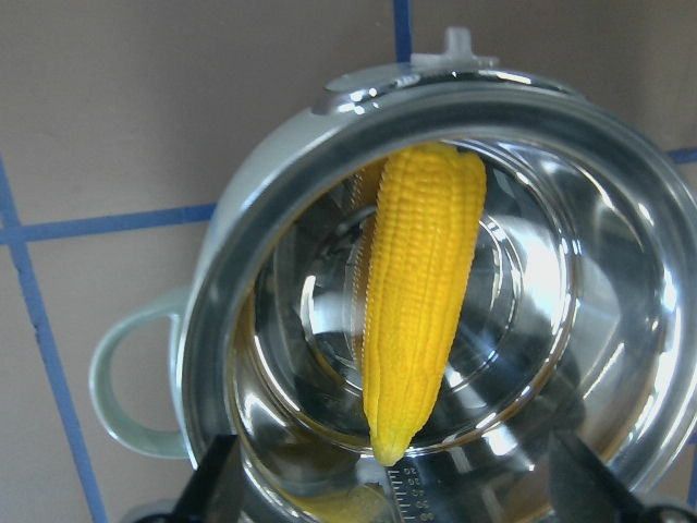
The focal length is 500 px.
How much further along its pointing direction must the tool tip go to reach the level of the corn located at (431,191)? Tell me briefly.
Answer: About 74mm, forward only.
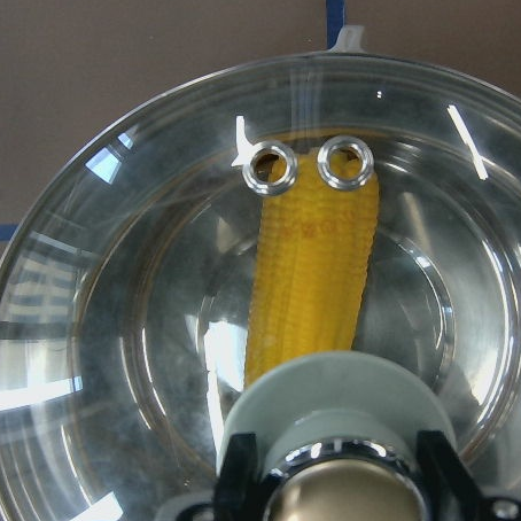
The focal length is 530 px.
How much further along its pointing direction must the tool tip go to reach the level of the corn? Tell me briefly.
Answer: About 61mm, forward only.
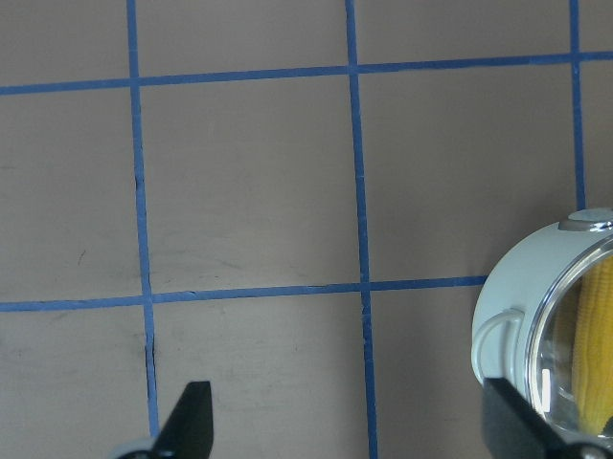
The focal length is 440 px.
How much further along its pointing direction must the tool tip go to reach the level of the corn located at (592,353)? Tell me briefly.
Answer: About 241mm, forward only.
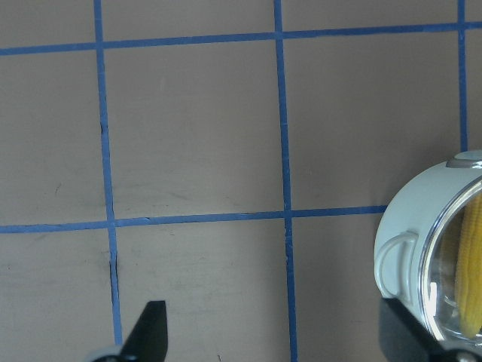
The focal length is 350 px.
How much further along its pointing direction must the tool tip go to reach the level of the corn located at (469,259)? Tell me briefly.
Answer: About 232mm, forward only.
